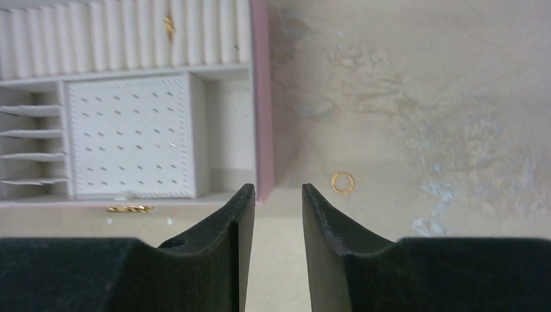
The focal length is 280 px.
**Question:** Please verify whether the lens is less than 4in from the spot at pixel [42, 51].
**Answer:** no

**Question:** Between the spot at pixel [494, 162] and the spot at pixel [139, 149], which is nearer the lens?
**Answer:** the spot at pixel [139, 149]

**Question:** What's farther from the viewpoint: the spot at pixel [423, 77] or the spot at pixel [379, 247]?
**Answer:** the spot at pixel [423, 77]

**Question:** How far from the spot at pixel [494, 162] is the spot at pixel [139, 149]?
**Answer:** 13in

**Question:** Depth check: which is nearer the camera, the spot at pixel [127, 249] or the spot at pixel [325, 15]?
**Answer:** the spot at pixel [127, 249]

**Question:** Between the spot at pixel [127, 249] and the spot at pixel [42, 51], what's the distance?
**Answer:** 11in

